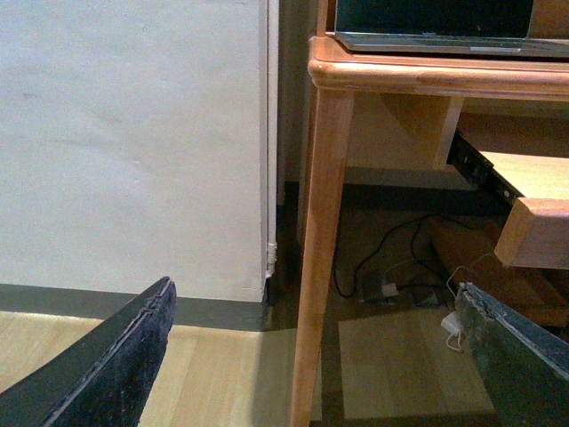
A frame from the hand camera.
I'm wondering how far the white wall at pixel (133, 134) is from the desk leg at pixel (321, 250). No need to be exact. 47 cm.
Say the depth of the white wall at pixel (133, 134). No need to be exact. 70 cm.
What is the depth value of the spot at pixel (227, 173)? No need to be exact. 74 cm.
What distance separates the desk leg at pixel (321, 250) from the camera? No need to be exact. 46 cm.
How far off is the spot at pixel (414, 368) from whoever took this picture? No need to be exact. 91 cm.
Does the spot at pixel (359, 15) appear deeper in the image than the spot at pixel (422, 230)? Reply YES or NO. NO.
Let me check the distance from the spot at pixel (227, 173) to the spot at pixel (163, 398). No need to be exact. 54 cm.
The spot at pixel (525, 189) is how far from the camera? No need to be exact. 29 cm.
